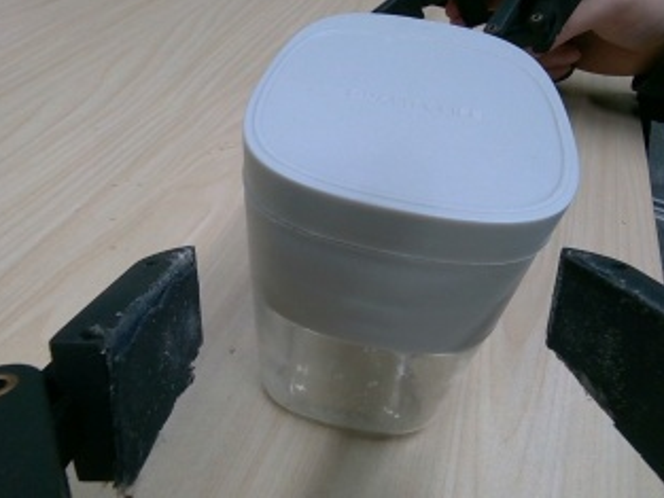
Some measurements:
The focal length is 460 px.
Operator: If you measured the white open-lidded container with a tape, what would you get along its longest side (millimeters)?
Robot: about 138 mm
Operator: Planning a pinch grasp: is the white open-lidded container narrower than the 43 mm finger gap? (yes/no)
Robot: no
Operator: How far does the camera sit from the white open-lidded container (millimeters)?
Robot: about 98 mm
